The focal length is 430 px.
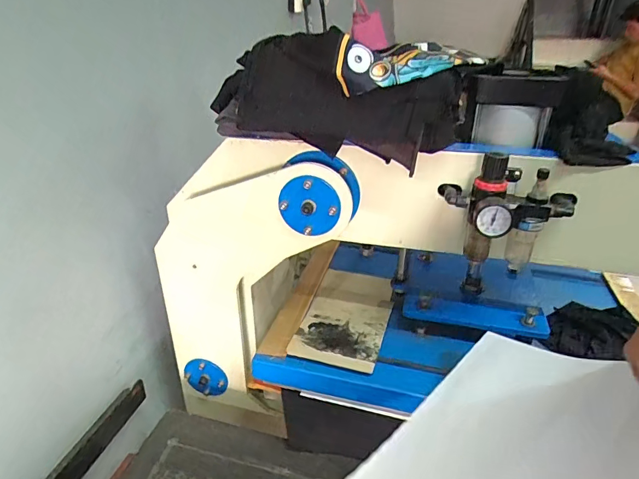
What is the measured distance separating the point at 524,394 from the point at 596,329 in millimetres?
343

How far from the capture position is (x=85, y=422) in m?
0.67

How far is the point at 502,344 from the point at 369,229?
0.22 metres

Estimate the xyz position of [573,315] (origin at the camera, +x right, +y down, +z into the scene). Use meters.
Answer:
(0.432, 0.129, 0.728)

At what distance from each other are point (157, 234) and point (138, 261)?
0.203 ft

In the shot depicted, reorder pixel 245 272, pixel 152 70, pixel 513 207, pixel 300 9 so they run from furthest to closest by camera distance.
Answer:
pixel 300 9 → pixel 152 70 → pixel 245 272 → pixel 513 207

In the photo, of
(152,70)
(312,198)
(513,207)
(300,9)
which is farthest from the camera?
(300,9)

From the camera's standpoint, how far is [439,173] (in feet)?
1.77

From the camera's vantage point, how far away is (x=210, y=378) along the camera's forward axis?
0.76 meters

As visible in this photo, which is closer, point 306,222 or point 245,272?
point 306,222

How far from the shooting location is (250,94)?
0.55 m

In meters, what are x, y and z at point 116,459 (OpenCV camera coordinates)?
(-0.360, 0.389, 0.758)

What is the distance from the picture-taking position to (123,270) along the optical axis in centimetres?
74.9

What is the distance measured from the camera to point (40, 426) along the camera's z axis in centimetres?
60.0

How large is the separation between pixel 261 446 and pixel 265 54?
0.56m

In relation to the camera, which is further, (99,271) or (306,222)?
(99,271)

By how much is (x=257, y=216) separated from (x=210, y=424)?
13.89 inches

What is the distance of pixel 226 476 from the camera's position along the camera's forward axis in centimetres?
61.1

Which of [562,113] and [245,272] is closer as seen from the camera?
[562,113]

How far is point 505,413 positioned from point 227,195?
1.384 feet

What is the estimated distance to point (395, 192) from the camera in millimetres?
568

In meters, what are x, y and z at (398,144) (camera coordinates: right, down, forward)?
(0.107, -0.129, 0.578)

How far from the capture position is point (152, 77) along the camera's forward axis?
75.1 cm
